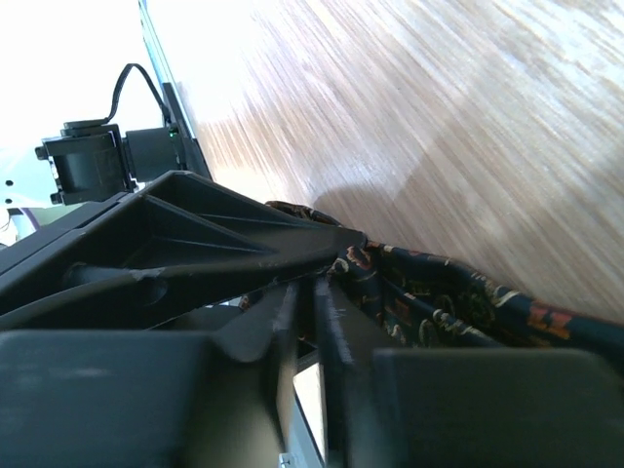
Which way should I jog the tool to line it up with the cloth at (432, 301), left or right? Right.
